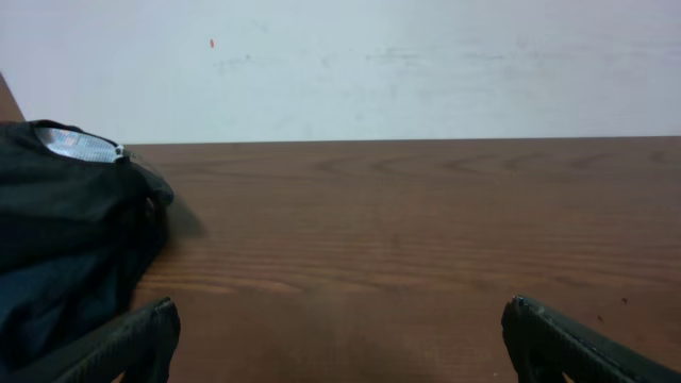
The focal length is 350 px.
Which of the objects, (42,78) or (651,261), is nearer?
(651,261)

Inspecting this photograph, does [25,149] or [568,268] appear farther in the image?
[568,268]

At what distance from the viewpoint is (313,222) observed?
1.354 ft

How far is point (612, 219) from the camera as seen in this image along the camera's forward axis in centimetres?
40.5

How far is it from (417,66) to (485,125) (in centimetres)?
16.3

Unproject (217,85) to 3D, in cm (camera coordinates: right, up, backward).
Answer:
(-21.2, 18.0, -58.2)

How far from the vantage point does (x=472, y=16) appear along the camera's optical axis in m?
0.52

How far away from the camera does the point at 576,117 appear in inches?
23.46

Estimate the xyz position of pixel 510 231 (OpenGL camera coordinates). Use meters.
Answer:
(0.189, -0.045, -0.389)

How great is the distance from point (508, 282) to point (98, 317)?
1.162 ft

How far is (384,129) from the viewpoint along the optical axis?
0.61 metres

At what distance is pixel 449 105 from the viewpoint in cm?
58.7

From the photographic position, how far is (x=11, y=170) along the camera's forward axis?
0.24 metres

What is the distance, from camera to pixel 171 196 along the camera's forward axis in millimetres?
310

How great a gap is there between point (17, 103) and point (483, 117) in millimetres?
821

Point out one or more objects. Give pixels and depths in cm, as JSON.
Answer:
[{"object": "white wall", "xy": [362, 64], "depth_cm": 55.5}]

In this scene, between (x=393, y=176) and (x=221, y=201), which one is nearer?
(x=221, y=201)

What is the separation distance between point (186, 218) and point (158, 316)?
0.37 metres
